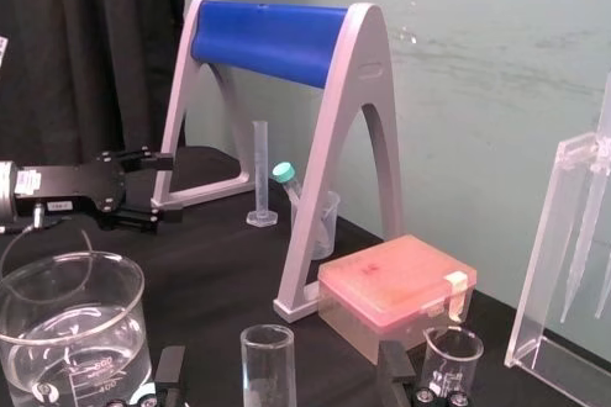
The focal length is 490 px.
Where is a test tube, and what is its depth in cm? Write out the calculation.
Position in the image: (262, 217)
Opposite edges: (261, 121), (261, 226)
Size in pixels = 226 - 121 = 105 px
True size ≈ 13.5 cm
Distance = focal length × true size / size in pixels = 490 × 13.5 / 105 = 63.0 cm
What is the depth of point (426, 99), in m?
0.81
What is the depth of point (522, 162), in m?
0.69
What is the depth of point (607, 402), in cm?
35.1
